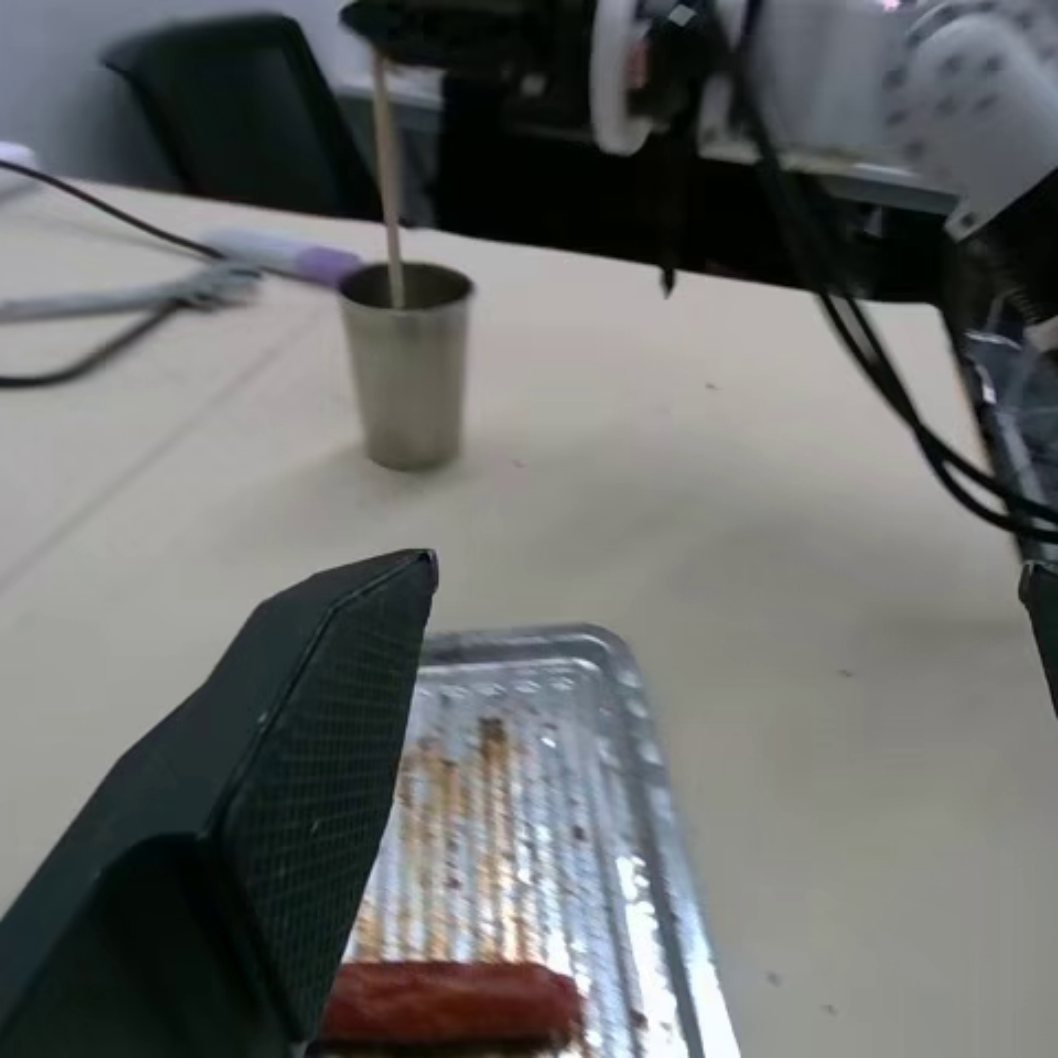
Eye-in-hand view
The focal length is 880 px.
Prompt: Taking depth into account, what's the distance between the sausage at pixel [384, 1001] and the tray at pixel [530, 847]? Tell me briefly.
Response: Around 2.4 inches, point to point.

Prompt: Along its longest axis, how long is the cup? Tell me briefly.
Response: Roughly 3.8 inches.

Prompt: What's the minimum gripper opening that fits around the cup? Tell me briefly.
Response: Probably around 2.0 inches.

Prompt: Say which is more distant from the camera: the sausage or the cup. Tell me briefly.
Response: Farther: the cup

Prompt: Guess how far the tray is from the lens. Answer in a sentence.
Response: It's 10.1 inches away.

